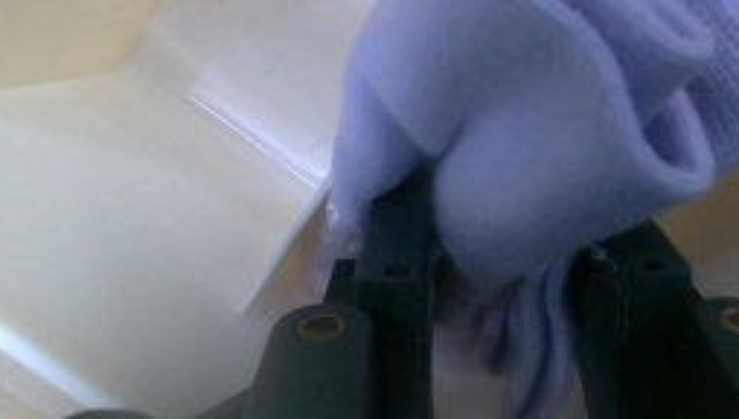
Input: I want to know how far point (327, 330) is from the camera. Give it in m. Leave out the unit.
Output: 0.072
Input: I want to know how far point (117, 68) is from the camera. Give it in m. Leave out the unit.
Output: 0.143
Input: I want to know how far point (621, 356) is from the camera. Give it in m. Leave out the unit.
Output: 0.073
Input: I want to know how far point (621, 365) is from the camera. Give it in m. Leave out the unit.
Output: 0.073
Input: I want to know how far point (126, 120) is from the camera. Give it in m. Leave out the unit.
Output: 0.130
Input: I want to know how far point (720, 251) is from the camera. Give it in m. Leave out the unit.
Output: 0.083
